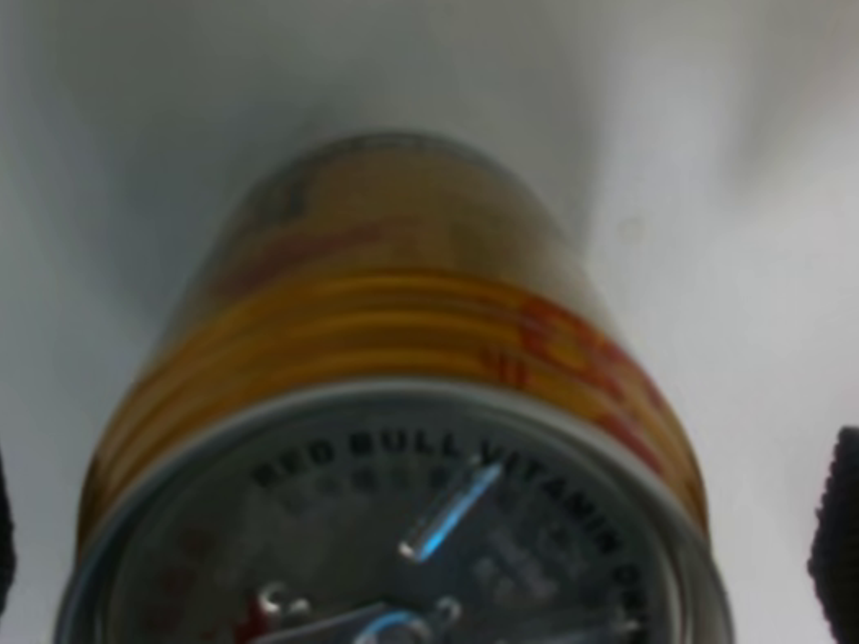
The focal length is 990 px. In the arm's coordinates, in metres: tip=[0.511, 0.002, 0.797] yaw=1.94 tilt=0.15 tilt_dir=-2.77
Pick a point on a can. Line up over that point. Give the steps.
Can: at (392, 275)
Going straight down, the gripper lands at: (403, 356)
Gap right in the image ≈ -0.003 m
Gap up in the image ≈ 0.036 m
Image right, in the arm's axes = (cos(yaw), sin(yaw)) = (cos(1.94), sin(1.94)) = (-0.361, 0.933)
Image up, in the arm's axes = (-sin(yaw), cos(yaw)) = (-0.933, -0.361)
Move = gap right × image right + gap up × image up = -0.003 × (-0.361, 0.933) + 0.036 × (-0.933, -0.361) = (-0.033, -0.016) m
Goal = tip + move = (0.511, 0.002) + (-0.033, -0.016) = (0.478, -0.014) m
Length of the move = √((-0.033)² + (-0.016)²) = 0.037 m
Lined up before the move (within 0.02 m)? 0.037 ≥ 0.02, so no
